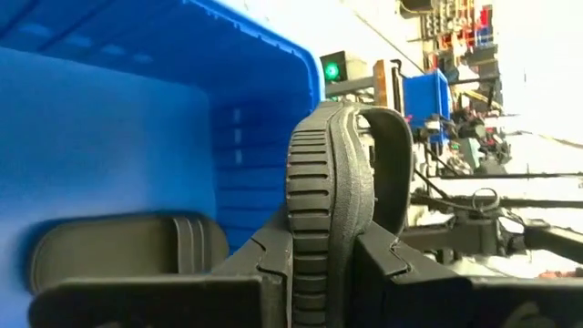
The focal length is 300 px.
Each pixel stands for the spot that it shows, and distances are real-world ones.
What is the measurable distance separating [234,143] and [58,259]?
0.844ft

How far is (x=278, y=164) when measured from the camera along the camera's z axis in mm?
422

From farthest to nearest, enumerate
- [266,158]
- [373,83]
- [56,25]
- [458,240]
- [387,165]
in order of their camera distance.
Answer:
[373,83], [458,240], [266,158], [56,25], [387,165]

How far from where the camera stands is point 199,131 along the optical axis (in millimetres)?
462

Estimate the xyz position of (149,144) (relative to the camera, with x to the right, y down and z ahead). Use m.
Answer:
(-0.191, -0.029, 0.391)

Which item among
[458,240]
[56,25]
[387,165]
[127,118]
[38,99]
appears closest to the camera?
[387,165]

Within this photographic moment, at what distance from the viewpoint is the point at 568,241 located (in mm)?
450

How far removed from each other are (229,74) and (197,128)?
0.355 feet

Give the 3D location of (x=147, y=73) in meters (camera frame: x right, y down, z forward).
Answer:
(-0.188, -0.119, 0.376)

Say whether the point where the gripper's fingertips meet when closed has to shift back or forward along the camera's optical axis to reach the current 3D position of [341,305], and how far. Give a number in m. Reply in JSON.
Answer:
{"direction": "back", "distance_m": 0.029}

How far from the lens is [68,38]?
0.267 m

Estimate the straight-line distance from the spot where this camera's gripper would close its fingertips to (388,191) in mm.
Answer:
67

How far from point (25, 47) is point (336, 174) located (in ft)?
1.143

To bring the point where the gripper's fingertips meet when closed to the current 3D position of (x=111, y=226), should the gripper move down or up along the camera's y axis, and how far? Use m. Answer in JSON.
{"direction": "down", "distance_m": 0.047}

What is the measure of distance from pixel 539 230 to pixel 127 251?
25.00 inches

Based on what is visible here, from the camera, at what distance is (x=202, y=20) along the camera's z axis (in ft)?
0.838

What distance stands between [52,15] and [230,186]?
0.295 m

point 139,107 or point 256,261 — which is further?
point 139,107

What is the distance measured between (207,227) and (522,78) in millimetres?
5486

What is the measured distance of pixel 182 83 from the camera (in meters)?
0.430

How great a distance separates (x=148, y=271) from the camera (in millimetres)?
345

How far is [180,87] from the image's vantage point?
0.434 meters

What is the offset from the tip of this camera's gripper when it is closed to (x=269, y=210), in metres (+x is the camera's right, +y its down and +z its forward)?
(-0.046, 0.045, 0.322)

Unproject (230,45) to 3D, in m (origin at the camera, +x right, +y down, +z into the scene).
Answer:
(-0.067, -0.129, 0.312)

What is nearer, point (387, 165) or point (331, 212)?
point (331, 212)

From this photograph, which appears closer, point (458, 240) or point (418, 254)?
point (418, 254)

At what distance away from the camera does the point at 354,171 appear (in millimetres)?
85
